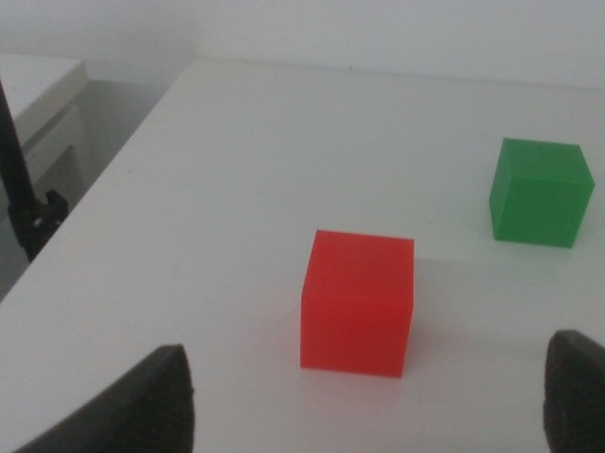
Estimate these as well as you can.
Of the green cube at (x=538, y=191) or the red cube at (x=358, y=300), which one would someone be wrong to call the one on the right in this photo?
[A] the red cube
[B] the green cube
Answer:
[A] the red cube
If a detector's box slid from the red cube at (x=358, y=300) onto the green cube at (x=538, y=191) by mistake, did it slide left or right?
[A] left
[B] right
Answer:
[B] right
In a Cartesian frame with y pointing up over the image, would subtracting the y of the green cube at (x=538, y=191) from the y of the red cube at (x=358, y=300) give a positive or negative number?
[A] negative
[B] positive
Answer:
[A] negative
